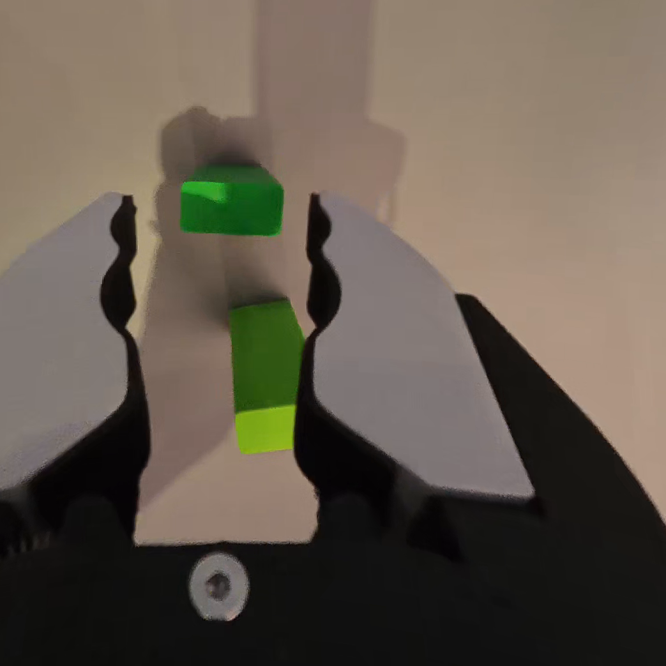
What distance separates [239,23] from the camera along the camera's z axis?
195 millimetres

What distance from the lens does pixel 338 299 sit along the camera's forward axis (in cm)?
9.6

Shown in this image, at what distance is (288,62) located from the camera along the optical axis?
20.5cm

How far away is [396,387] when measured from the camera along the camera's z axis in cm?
8.2

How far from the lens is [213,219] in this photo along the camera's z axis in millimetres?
139

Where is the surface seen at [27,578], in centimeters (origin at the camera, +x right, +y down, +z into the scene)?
(-3.0, 2.3, 5.2)

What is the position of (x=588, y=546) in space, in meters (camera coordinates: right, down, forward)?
(0.027, 0.022, 0.070)

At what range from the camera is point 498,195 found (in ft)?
0.811

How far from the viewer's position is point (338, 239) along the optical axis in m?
0.110

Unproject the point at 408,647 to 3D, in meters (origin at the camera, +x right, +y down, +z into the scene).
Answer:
(0.006, 0.027, 0.055)

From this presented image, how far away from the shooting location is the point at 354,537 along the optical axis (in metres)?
0.065

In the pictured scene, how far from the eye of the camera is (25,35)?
178 millimetres
